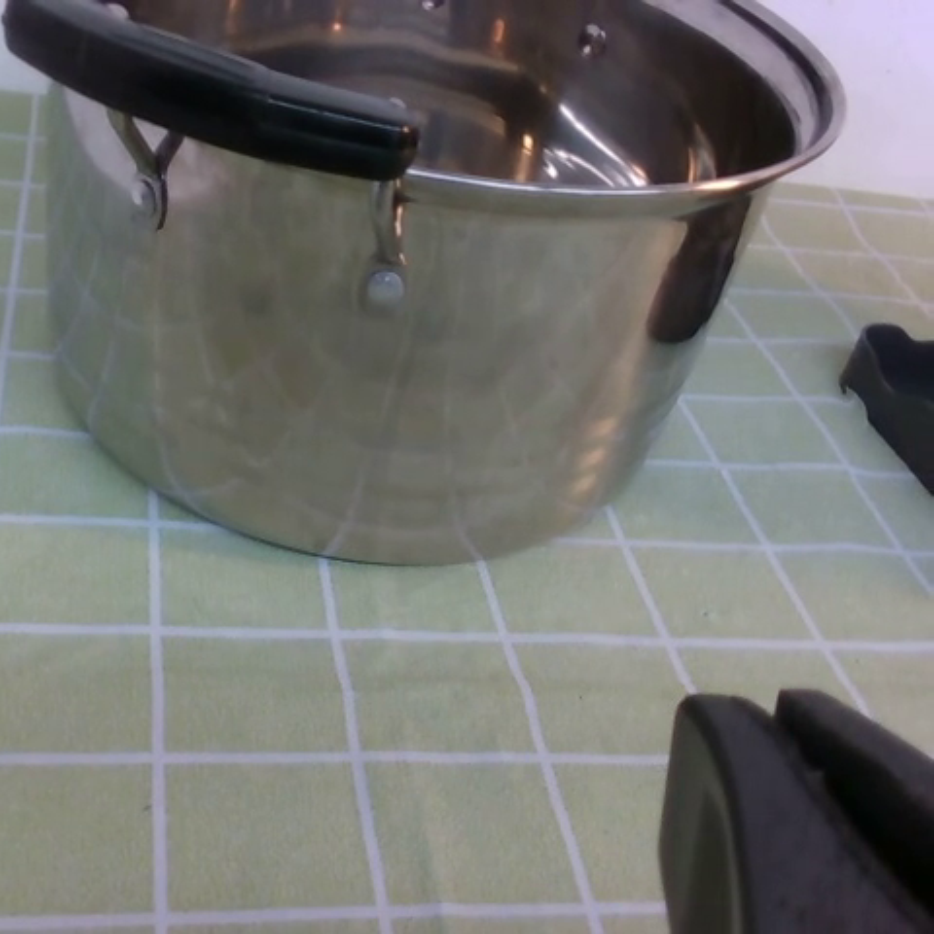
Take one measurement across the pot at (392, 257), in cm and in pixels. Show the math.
Real span ~ 18.8 cm
Edges: (49, 282), (728, 282)
Apparent span = 728 - 49 = 679 px
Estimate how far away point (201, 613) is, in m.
0.324
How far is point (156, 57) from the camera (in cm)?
20.6
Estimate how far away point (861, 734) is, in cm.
10.0
